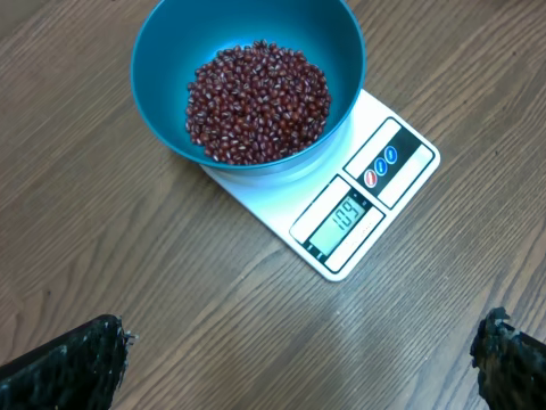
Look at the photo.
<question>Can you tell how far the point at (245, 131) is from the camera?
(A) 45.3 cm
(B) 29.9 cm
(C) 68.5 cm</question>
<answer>(B) 29.9 cm</answer>
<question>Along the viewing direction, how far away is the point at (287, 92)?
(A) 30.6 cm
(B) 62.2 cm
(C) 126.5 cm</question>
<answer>(A) 30.6 cm</answer>
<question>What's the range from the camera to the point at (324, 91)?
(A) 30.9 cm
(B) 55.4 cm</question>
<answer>(A) 30.9 cm</answer>
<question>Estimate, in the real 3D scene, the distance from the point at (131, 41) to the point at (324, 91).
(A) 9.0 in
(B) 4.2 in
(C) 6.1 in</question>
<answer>(A) 9.0 in</answer>
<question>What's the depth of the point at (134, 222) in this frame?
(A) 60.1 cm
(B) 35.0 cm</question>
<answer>(B) 35.0 cm</answer>
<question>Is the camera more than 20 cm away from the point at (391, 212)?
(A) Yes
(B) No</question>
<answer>(A) Yes</answer>
